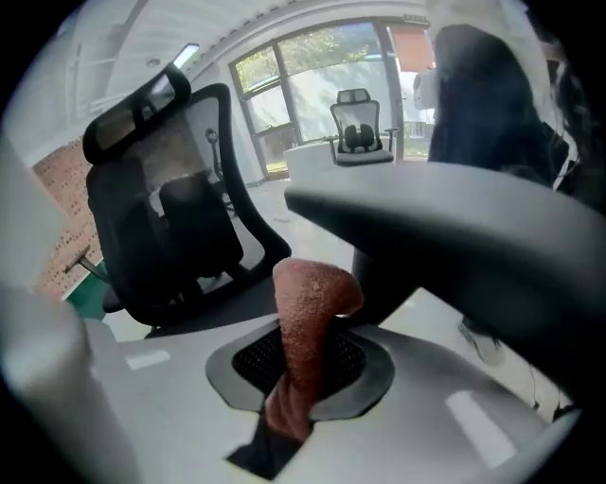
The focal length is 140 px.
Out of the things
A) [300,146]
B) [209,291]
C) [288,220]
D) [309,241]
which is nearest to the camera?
[209,291]

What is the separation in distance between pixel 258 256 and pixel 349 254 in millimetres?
694

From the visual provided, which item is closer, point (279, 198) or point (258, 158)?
point (279, 198)

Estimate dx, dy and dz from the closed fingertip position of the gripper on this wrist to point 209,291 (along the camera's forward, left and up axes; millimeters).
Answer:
(197, 225, -66)

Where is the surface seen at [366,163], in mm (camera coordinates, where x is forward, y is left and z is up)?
(1068, -535, 687)

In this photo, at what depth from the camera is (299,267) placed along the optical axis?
9.0 centimetres

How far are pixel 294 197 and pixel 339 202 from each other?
0.048 meters

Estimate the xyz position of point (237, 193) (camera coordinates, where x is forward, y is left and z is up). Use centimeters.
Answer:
(26.5, 13.6, 10.2)

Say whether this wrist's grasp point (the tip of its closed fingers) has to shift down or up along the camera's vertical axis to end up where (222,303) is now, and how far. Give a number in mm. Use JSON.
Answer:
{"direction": "down", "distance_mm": 96}

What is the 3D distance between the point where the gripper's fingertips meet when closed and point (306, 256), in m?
0.843

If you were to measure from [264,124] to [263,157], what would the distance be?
0.685 m

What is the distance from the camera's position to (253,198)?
87.28 inches

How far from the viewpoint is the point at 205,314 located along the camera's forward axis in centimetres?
28.7

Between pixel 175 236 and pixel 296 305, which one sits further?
pixel 175 236

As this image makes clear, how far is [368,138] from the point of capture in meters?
1.273

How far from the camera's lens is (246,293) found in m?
0.319

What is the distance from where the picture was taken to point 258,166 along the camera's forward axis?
9.048 feet

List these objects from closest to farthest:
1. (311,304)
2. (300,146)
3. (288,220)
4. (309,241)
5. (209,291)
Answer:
(311,304)
(209,291)
(309,241)
(288,220)
(300,146)

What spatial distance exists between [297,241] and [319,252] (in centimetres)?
22.2

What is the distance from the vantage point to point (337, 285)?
8.3 cm

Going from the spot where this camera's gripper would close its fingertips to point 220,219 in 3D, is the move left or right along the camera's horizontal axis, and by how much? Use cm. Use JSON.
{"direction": "left", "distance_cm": 16.4}

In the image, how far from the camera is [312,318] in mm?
72

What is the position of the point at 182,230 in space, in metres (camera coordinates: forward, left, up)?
(0.245, 0.255, 0.028)

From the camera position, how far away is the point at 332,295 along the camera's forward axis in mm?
79

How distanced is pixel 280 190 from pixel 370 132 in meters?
1.540

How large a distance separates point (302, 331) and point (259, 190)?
9.232 ft

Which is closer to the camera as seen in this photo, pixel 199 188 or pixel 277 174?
pixel 199 188
